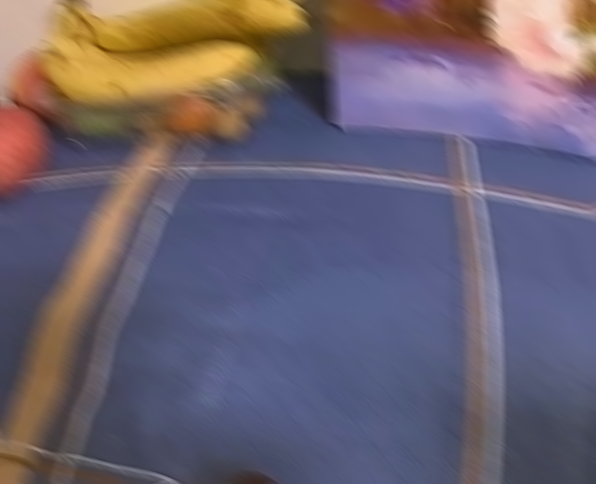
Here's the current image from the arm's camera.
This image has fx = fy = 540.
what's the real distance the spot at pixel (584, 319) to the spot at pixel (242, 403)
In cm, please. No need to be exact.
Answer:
19 centimetres.
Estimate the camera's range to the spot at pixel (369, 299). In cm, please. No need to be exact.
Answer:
29 centimetres.
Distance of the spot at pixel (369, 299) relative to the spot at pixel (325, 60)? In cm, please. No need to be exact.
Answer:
29 centimetres.
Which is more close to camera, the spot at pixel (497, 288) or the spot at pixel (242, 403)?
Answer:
The spot at pixel (242, 403).
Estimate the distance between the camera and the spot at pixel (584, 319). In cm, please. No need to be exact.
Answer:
27 centimetres.
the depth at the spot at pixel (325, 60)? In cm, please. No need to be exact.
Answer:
49 centimetres.
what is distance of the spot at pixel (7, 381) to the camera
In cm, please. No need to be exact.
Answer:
26 centimetres.
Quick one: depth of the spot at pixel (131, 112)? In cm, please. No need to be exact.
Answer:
41 centimetres.
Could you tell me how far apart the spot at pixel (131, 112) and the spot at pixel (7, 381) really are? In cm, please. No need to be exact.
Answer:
23 centimetres.
